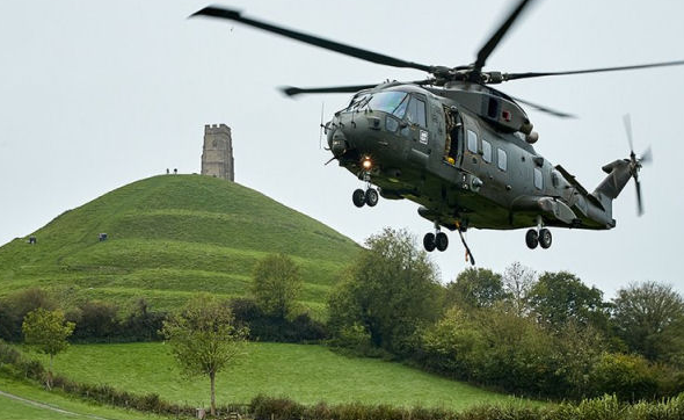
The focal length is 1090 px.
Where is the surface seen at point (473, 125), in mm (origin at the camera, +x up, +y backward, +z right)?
(2384, -31107, 3728)

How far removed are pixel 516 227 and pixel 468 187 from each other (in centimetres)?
428

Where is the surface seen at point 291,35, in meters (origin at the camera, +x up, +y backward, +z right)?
(3.92, -24.53, -1.14)

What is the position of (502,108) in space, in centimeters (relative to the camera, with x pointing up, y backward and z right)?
(298, -3231, 472)

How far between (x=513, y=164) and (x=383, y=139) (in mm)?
6090

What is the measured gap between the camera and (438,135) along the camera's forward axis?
29.6 m

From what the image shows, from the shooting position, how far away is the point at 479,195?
102 ft

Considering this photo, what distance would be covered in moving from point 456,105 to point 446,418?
3861 centimetres

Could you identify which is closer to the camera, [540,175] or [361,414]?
[540,175]

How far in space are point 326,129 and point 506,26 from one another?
5.89m

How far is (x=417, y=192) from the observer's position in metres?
30.2

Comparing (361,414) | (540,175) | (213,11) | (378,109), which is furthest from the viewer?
(361,414)

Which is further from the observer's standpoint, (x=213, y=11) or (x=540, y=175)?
(x=540, y=175)

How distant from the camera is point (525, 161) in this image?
3338cm

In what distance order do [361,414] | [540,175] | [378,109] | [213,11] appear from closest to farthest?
[213,11]
[378,109]
[540,175]
[361,414]

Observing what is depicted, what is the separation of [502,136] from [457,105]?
7.49 feet

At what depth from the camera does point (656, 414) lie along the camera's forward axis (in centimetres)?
5989

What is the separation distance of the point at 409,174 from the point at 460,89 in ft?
12.2

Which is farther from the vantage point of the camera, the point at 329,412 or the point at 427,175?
the point at 329,412

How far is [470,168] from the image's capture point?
3067 cm

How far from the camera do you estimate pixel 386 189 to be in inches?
1191

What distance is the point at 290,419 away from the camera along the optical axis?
247 feet

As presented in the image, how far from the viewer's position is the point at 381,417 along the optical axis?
69.8 meters
